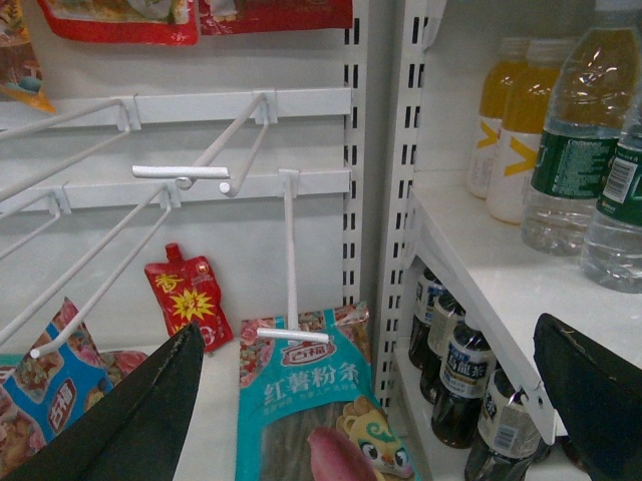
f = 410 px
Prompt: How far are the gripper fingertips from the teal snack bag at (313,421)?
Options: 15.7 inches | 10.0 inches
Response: 15.7 inches

